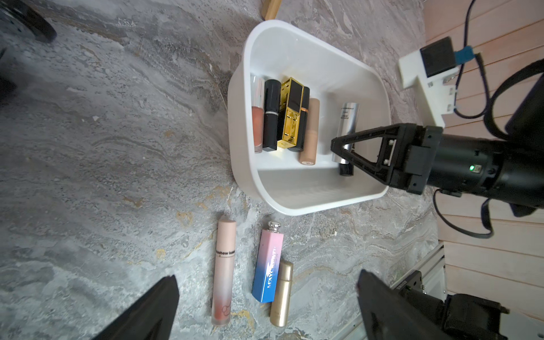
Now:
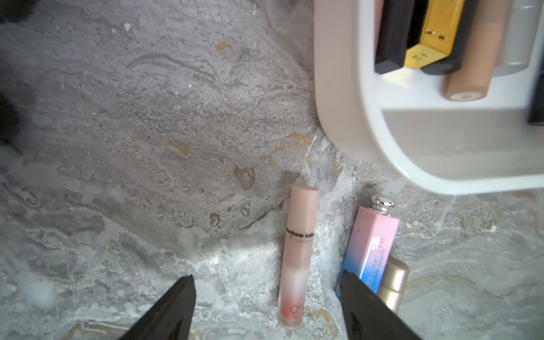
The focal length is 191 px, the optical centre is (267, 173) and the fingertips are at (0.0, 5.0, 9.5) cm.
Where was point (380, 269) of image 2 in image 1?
[276, 267]
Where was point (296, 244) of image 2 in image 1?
[223, 260]
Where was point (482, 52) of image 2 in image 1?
[310, 143]
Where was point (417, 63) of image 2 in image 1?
[284, 146]
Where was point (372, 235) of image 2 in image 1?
[269, 246]
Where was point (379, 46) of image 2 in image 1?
[263, 140]
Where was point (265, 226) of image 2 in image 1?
[200, 252]
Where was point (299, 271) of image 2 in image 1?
[226, 279]
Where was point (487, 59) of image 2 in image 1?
[312, 146]
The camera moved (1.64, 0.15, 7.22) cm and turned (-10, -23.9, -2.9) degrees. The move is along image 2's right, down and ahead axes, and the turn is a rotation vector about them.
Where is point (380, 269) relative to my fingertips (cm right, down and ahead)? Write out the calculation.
Same point in image 1: (276, 267)
Lens distortion: small, but non-square pixels can throw off triangulation
Depth ≈ 13.1 cm
Right of the camera ≈ 7.8 cm
Down from the camera ≈ 6.1 cm
Offset = (right, down, depth) - fingertips = (7.8, 6.1, 13.1) - (0.0, 5.0, 9.5) = (7.8, 1.1, 3.6) cm
Would closing now pinch that exact spot? no
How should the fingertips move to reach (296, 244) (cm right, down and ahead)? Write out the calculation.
Same point in image 1: (223, 260)
Lens distortion: small, but non-square pixels can throw off triangulation
Depth ≈ 12.0 cm
Right of the camera ≈ 1.9 cm
Down from the camera ≈ 4.2 cm
Offset = (right, down, depth) - fingertips = (1.9, 4.2, 12.0) - (0.0, 5.0, 9.5) = (1.9, -0.8, 2.5) cm
Would closing now pinch that exact spot? no
